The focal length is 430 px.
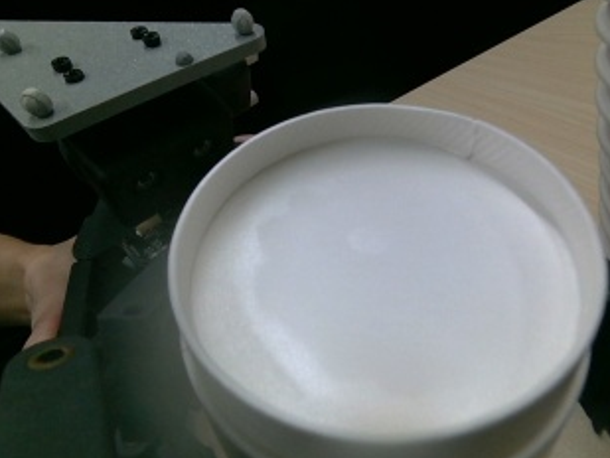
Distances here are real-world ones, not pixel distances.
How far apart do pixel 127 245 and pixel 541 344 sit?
0.131 m

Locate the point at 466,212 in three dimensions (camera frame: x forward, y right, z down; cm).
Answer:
(7.6, 3.0, -0.3)

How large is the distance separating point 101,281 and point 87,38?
77mm

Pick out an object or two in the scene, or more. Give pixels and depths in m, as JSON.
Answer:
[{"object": "grey plate", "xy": [103, 54], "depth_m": 0.134}]

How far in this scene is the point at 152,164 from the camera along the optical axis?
5.61 inches

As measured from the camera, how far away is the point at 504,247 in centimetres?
7.1

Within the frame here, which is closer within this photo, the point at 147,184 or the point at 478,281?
the point at 478,281

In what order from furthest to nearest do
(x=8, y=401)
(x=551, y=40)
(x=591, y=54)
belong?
1. (x=551, y=40)
2. (x=591, y=54)
3. (x=8, y=401)

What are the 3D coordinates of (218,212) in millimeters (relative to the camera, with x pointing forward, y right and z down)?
(82, -16, -3)

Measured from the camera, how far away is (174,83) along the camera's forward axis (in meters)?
0.132

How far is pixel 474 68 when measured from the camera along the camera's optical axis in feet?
1.580

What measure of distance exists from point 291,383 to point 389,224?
32 millimetres

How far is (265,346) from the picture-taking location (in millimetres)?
66

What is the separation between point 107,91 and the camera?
124 millimetres

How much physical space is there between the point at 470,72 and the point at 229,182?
18.74 inches

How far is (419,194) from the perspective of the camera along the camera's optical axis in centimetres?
8.0

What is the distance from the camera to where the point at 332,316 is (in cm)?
6.7

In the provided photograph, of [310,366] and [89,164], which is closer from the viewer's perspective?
[310,366]
